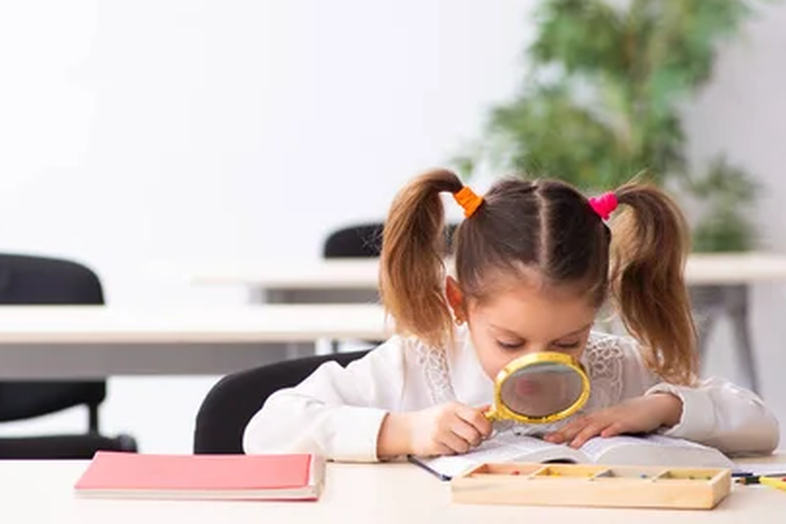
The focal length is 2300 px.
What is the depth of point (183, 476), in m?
2.086
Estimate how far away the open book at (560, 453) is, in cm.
218.6
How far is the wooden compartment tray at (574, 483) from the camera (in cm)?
201.7
